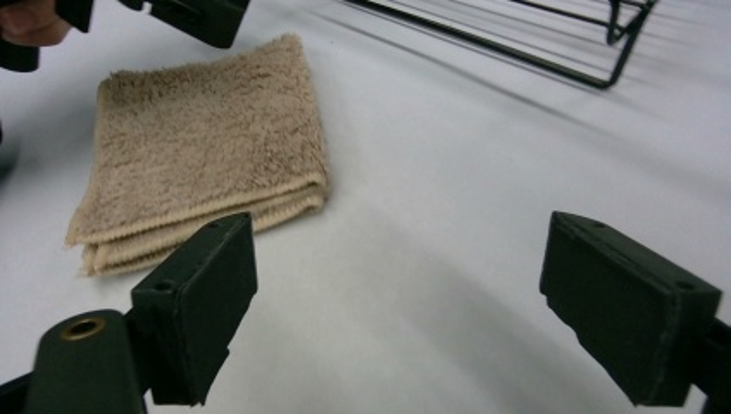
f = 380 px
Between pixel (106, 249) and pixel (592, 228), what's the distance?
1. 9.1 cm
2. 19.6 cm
2
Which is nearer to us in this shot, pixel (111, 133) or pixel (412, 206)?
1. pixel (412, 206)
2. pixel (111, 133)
1
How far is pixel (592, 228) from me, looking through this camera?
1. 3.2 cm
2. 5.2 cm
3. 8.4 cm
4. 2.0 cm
3
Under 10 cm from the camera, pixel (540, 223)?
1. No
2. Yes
1
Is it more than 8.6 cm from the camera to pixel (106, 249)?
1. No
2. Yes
2
